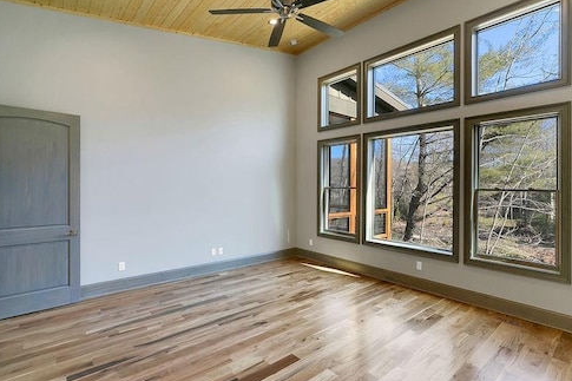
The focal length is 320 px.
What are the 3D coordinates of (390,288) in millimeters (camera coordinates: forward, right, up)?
(4286, 1446, -1327)

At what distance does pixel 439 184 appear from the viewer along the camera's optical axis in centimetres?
406

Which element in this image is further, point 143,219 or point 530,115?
point 143,219

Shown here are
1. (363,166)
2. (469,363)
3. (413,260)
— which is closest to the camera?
(469,363)

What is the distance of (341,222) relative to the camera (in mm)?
5633

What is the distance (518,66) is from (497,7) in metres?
0.69

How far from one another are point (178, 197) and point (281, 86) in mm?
2762

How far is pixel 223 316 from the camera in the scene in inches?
144

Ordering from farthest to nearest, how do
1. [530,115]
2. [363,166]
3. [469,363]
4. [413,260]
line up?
[363,166]
[413,260]
[530,115]
[469,363]

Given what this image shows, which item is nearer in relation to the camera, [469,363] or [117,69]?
[469,363]

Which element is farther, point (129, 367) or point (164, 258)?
point (164, 258)

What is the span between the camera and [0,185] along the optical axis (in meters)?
3.88

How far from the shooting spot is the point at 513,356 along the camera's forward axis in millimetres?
2506

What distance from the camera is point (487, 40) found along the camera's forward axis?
11.3 ft

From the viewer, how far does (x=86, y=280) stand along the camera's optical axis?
4.46m

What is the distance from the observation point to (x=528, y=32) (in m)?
3.12

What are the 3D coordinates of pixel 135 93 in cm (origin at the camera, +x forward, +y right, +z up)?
(478, -211, 138)

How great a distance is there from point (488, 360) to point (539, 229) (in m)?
1.48

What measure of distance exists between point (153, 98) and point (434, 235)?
4419 millimetres

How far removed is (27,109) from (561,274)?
5.97 meters

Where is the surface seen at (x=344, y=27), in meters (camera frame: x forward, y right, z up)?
(5.06, 0.97, 2.63)

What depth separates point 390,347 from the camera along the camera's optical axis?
279 cm

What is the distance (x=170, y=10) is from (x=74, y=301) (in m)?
3.92
